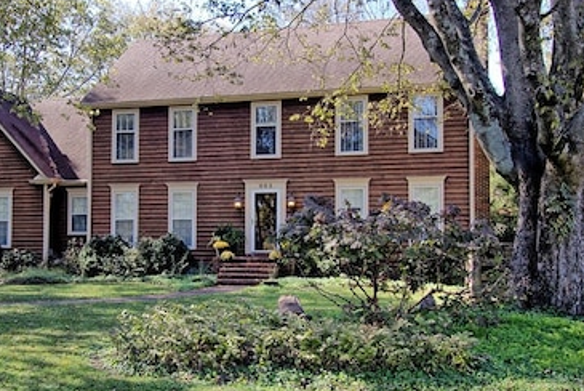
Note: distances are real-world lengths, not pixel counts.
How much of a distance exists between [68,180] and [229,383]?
16890 mm

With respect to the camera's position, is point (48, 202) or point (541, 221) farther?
point (48, 202)

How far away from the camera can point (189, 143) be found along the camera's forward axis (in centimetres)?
2001

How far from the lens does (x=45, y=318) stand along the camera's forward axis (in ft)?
31.9

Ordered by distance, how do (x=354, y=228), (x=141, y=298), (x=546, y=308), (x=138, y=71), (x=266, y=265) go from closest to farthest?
1. (x=354, y=228)
2. (x=546, y=308)
3. (x=141, y=298)
4. (x=266, y=265)
5. (x=138, y=71)

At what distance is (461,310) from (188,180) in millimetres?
12803

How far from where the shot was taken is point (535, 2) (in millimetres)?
9272

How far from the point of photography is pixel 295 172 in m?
19.1

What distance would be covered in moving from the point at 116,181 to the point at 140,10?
618 inches

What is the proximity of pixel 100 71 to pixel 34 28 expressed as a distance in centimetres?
1701

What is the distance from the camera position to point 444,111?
59.5 ft

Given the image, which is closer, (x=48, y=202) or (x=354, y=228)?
(x=354, y=228)

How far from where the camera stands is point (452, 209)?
794cm

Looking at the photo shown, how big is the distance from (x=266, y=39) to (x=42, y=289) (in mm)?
8067

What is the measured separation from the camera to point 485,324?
27.2ft

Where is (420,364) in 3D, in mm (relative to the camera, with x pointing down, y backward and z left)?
(1711, -6405, -1286)

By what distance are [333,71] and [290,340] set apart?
1391 cm

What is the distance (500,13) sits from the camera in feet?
33.2

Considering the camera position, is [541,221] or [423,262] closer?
[423,262]

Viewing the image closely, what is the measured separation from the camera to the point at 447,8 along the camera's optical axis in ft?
32.4

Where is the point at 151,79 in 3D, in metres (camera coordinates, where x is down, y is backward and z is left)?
(-3.81, -20.70, 4.66)

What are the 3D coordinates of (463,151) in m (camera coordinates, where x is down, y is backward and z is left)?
(-1.20, -17.99, -4.72)

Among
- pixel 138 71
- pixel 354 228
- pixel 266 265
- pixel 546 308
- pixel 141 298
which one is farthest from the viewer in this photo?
pixel 138 71
